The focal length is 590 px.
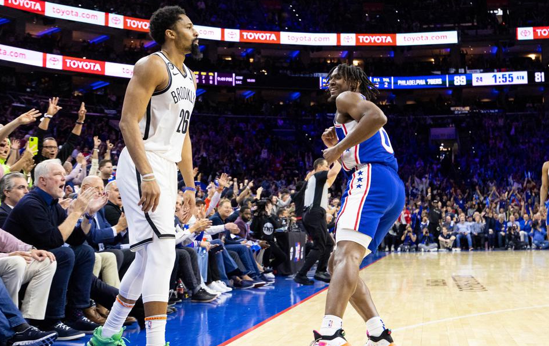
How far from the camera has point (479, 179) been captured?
90.7ft

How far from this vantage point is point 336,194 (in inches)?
1038

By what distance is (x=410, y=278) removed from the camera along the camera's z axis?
9.46 m

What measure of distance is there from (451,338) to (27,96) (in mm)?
22524

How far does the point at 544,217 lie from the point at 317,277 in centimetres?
1122

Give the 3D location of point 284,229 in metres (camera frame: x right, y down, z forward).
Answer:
(0.18, 1.06, 11.06)

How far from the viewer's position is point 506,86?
34.4 meters

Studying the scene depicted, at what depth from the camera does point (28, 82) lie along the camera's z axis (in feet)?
83.4

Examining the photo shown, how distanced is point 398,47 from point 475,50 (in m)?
4.62

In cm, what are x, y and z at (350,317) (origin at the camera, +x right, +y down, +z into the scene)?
(71, 136, 554)

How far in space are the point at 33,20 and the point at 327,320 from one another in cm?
2749

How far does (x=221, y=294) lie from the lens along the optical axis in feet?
24.9

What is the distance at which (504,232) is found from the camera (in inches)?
799

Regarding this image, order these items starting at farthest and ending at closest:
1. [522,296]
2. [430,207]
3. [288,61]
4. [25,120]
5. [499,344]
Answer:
[288,61]
[430,207]
[522,296]
[25,120]
[499,344]

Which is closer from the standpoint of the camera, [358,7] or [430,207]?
[430,207]

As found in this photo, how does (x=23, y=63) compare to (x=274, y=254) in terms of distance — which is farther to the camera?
(x=23, y=63)

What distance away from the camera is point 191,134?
93.2ft

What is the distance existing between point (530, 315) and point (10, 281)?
4456mm

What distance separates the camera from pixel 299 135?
31576mm

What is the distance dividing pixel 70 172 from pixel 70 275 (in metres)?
3.76

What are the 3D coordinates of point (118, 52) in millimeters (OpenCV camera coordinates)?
(-8048, -6202, 30071)

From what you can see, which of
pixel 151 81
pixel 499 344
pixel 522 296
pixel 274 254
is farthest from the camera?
pixel 274 254

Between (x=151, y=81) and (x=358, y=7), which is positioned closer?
(x=151, y=81)
